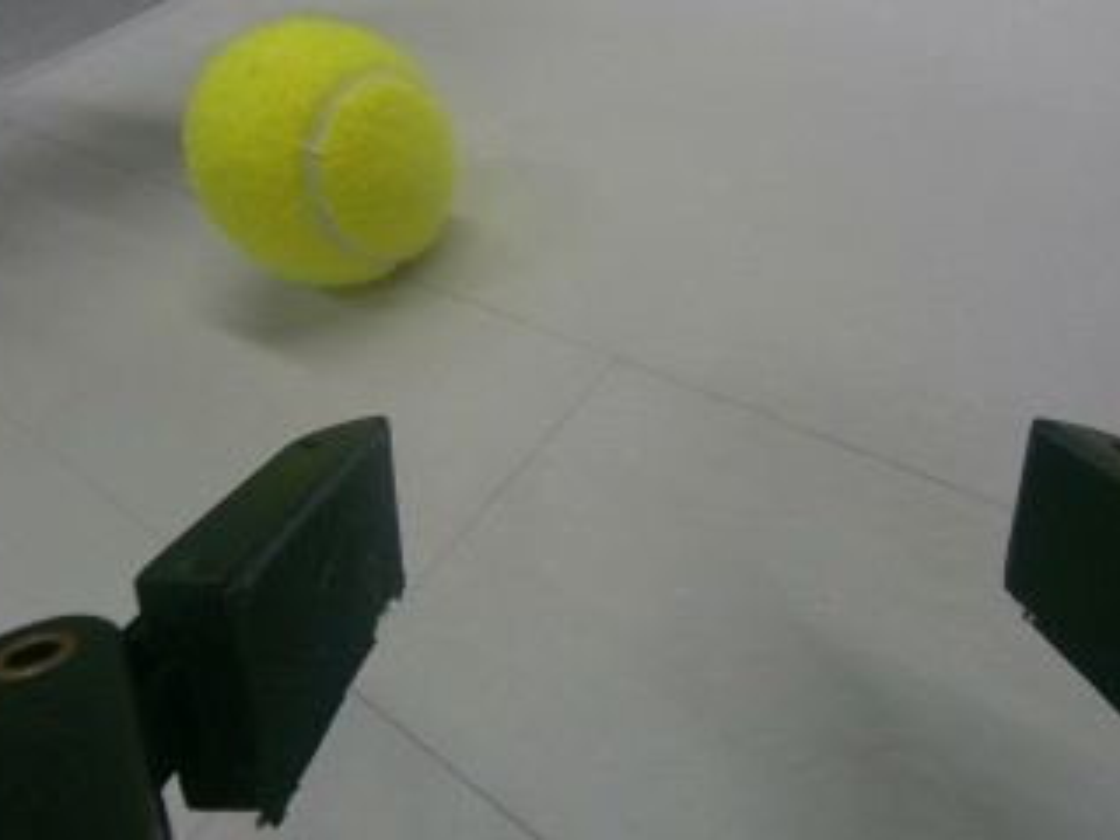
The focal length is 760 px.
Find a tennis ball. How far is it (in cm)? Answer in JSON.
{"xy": [320, 159], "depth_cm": 17.5}
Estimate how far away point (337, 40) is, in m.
0.183
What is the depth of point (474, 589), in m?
0.149
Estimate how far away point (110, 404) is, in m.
0.201
